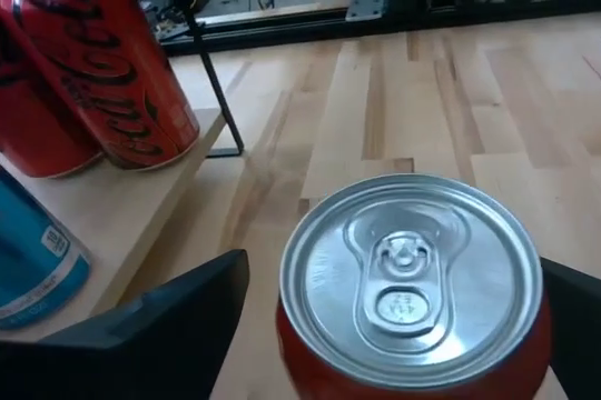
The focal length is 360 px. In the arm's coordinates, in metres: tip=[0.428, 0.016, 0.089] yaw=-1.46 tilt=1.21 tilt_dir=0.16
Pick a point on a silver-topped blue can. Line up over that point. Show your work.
Silver-topped blue can: pixel (39, 265)
Spot straight below the gripper: (381, 265)
Error right in the image ~ -0.154 m
Error up in the image ~ 0.033 m
Image right, in the arm's axes = (cos(yaw), sin(yaw)) = (cos(-1.46), sin(-1.46)) = (0.111, -0.994)
Image up, in the arm's axes = (-sin(yaw), cos(yaw)) = (0.994, 0.111)
Move = error right * image right + error up * image up = -0.154 * (0.111, -0.994) + 0.033 * (0.994, 0.111) = (0.016, 0.157) m
New position = tip + move = (0.428, 0.016) + (0.016, 0.157) = (0.444, 0.173) m
Distance to move = sqrt(0.016**2 + 0.157**2) = 0.158 m
Already lined up (within 0.02 m)? 0.158 >= 0.02, so no
